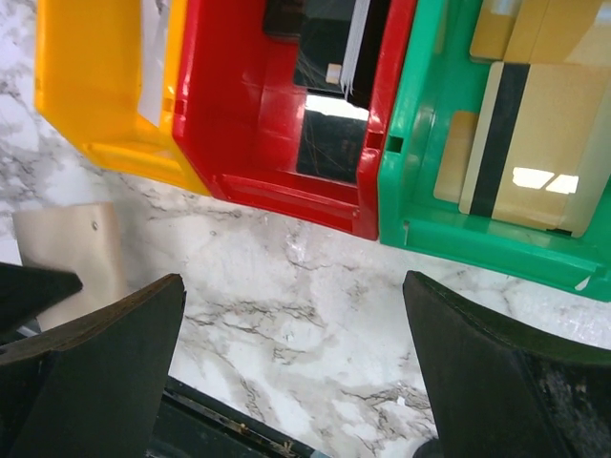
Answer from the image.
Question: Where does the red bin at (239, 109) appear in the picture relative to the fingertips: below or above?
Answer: The red bin at (239, 109) appears above the fingertips in the picture.

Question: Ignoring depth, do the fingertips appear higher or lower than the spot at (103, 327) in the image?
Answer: The fingertips are higher in the image.

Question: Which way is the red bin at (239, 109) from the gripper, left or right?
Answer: The red bin at (239, 109)? left.

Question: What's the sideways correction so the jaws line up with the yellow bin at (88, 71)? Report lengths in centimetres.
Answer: It's 15.3 cm to the left.

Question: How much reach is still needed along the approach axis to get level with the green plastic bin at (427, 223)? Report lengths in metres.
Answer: Around 0.052 m forward.

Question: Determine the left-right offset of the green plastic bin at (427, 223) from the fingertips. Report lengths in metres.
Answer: About 0.071 m to the right.

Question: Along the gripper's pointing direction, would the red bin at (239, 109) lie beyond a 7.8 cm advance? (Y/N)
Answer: Y

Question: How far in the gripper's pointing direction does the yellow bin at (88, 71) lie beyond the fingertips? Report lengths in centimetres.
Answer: 18.5 cm or so.

